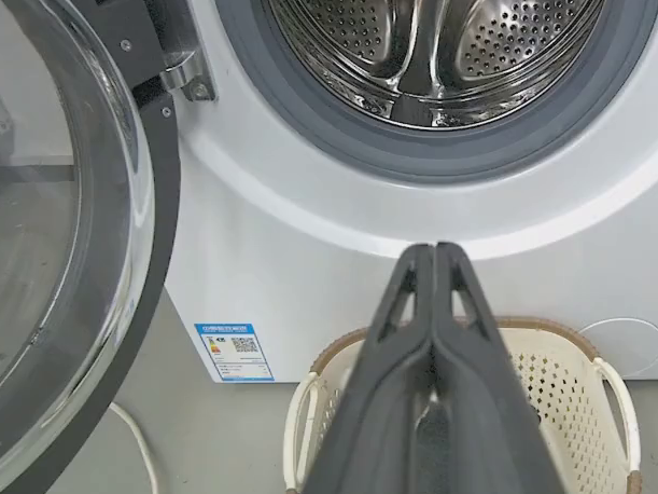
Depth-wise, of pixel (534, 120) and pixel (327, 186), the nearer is pixel (534, 120).
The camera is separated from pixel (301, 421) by 54 centimetres.
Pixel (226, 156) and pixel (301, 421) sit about 26 centimetres from each other.
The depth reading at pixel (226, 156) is 51 centimetres.
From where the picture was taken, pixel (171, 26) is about 44 centimetres away.
